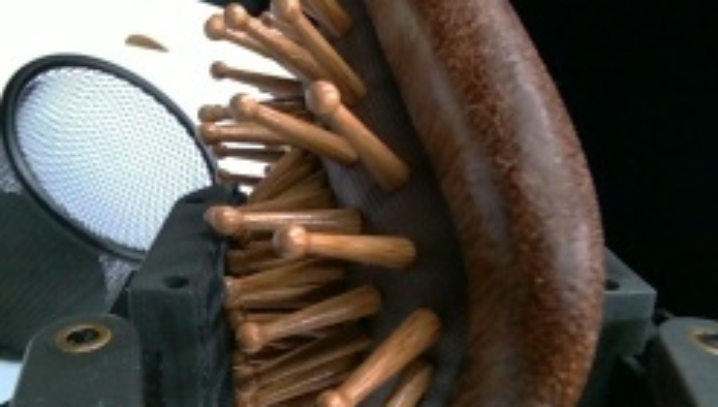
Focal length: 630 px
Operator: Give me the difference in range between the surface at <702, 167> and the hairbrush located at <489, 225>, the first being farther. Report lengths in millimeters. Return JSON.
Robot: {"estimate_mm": 1003}
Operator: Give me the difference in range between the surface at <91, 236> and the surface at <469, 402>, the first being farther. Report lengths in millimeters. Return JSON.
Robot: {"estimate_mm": 129}
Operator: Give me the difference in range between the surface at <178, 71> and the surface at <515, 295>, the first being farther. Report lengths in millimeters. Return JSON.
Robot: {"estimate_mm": 385}
